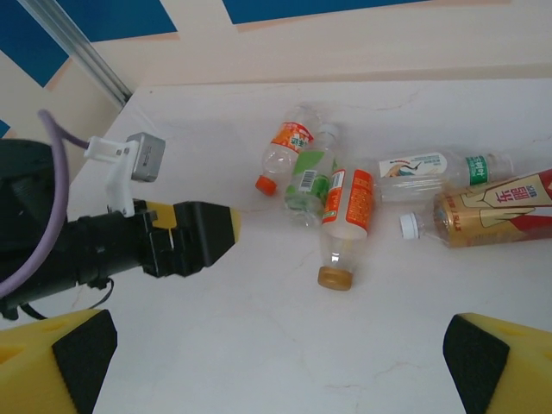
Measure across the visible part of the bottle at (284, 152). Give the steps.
Physical span: about 15.3 cm
Edges: (262, 191), (310, 107)
Span in the image = sqrt((310 - 262)^2 + (191 - 107)^2) = 97 px
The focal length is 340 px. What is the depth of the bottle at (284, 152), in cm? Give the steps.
Distance from the camera = focal length * physical span / span in the image = 340 * 15.3 / 97 = 53.6 cm
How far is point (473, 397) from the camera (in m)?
0.08
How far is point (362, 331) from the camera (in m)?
0.39
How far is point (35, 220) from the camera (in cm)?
22.8
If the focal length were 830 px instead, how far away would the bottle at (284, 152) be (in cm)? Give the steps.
Distance from the camera = focal length * physical span / span in the image = 830 * 15.3 / 97 = 130.9 cm
